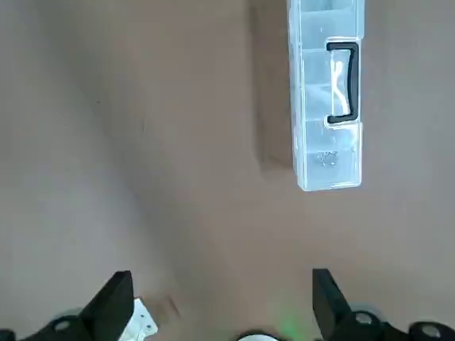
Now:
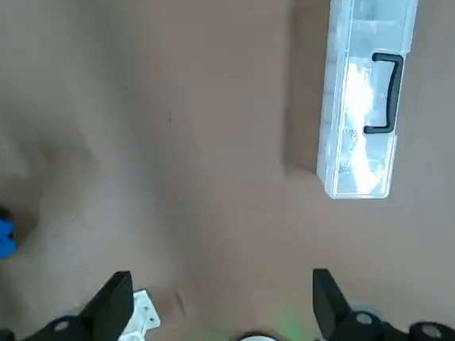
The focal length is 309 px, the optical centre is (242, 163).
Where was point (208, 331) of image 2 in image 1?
[205, 333]
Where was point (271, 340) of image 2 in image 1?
[268, 338]
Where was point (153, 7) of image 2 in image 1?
[114, 22]
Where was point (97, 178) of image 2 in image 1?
[80, 192]
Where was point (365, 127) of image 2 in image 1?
[329, 117]
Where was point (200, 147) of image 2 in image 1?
[175, 153]
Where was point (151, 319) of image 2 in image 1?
[148, 326]
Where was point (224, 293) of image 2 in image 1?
[216, 295]
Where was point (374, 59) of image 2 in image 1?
[328, 49]
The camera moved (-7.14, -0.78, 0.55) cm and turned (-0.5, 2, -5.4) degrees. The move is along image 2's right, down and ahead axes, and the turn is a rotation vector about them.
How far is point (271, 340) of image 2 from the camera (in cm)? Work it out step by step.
Same point in image 1: (268, 338)
Lens distortion: small
Corrected for the turn = (268, 338) rotated by (0.5, -2, 5.4) degrees = (241, 335)
Disparity in x = 241 - 271 = -30 px
Pixels from centre = 241 - 242 = -1 px
Depth = (focal length * move right - pixels from centre * move ahead) / disparity = (309 * (-7.14) - (-1) * 0.55) / (-30) = (-2206.26 - (-0.55)) / (-30) = -2205.71 / (-30) = 73.5 cm
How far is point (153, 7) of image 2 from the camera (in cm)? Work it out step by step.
Same point in image 1: (114, 22)
Lens distortion: small
Corrected for the turn = (114, 22) rotated by (0.5, -2, 5.4) degrees = (115, 4)
Disparity in x = 115 - 153 = -38 px
Pixels from centre = 115 - 242 = -127 px
Depth = (focal length * move right - pixels from centre * move ahead) / disparity = (309 * (-7.14) - (-127) * 0.55) / (-38) = (-2206.26 - (-69.85)) / (-38) = -2136.41 / (-38) = 56.2 cm
